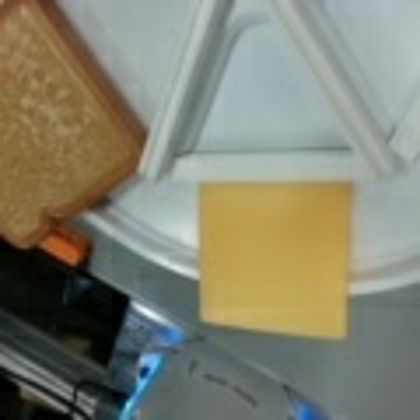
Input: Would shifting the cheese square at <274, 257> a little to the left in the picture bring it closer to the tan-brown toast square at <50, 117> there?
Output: yes
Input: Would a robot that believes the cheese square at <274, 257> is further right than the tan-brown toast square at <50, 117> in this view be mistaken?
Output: no
